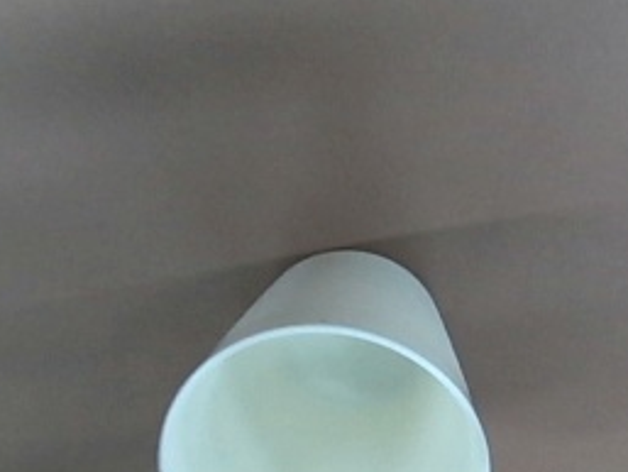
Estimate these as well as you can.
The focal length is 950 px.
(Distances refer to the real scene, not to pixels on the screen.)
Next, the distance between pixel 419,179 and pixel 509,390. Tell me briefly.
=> Close to 7.4 centimetres.
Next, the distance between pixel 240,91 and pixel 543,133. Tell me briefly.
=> Close to 8.7 centimetres.
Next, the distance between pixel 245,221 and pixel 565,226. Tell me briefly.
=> Close to 9.5 centimetres.
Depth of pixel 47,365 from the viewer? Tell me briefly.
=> The camera is 30.8 centimetres from pixel 47,365.
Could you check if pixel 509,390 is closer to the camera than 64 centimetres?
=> Yes.
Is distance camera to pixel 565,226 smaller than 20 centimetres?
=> No.
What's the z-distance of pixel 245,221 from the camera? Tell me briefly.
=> It's about 28.6 centimetres away.
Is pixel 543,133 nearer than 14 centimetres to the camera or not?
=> No.
